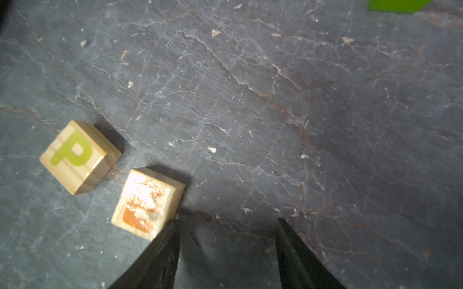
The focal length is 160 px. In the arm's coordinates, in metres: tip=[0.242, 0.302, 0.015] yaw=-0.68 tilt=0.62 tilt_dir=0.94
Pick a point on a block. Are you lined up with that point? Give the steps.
Block: pixel (81, 155)
Spot straight below the gripper: (229, 229)
Offset right in the image ≈ -0.085 m
Offset up in the image ≈ 0.040 m
Image right, in the arm's axes = (cos(yaw), sin(yaw)) = (cos(-0.68), sin(-0.68)) = (0.778, -0.629)
Image up, in the arm's axes = (-sin(yaw), cos(yaw)) = (0.629, 0.778)
Move = offset right × image right + offset up × image up = -0.085 × (0.778, -0.629) + 0.040 × (0.629, 0.778) = (-0.041, 0.085) m
Target = tip + move = (0.242, 0.302) + (-0.041, 0.085) = (0.201, 0.387) m
Distance to move = √((-0.041)² + 0.085²) = 0.094 m
Lined up (within 0.02 m)? 0.094 ≥ 0.02, so no
